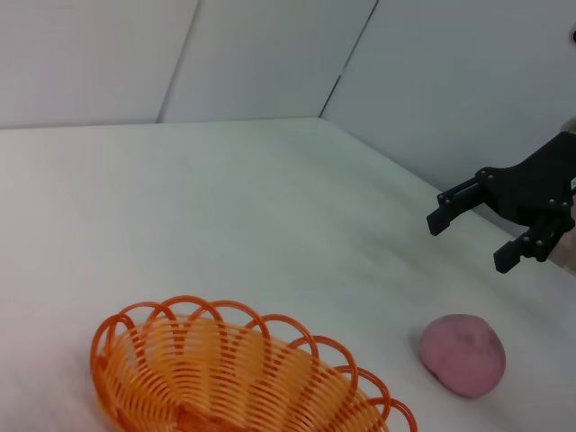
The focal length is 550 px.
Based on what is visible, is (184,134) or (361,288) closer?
(361,288)

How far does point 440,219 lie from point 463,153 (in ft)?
1.102

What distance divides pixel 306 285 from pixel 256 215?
3.84 inches

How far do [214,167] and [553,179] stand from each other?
31.1cm

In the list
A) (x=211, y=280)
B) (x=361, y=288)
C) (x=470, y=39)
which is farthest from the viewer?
(x=470, y=39)

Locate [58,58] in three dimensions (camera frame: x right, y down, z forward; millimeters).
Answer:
(-182, -130, 449)

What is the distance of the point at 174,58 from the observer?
54.9 cm

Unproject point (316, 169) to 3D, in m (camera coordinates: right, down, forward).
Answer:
(0.043, -0.061, 0.685)

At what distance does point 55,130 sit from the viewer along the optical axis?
1.596 feet

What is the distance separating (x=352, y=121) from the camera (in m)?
0.878

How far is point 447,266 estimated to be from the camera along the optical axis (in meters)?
0.598

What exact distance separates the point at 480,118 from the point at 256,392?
0.607 m

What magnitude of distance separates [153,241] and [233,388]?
5.69 inches

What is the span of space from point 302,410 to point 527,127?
59.8cm

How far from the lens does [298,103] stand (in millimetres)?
809

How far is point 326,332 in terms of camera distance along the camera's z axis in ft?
1.316

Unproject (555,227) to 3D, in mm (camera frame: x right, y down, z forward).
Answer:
(218, 7, 441)

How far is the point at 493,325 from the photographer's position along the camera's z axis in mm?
524

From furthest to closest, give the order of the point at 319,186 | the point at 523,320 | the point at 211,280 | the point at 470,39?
the point at 470,39 > the point at 319,186 > the point at 523,320 > the point at 211,280

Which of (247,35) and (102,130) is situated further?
(247,35)

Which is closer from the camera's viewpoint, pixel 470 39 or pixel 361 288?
pixel 361 288

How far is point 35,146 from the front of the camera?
0.451 metres

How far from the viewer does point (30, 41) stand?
0.421 meters
